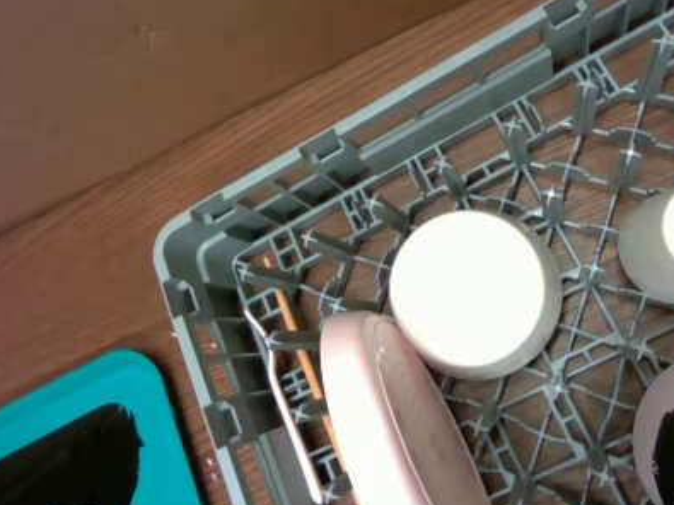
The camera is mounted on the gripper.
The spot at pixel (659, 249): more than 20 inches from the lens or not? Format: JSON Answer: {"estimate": false}
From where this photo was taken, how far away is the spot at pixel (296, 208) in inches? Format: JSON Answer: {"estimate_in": 18}
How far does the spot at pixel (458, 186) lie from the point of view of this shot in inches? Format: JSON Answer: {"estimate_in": 16}
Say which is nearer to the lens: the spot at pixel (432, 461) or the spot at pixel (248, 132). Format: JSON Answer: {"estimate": "spot at pixel (432, 461)"}
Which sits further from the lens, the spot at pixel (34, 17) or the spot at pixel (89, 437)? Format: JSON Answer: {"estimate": "spot at pixel (34, 17)"}
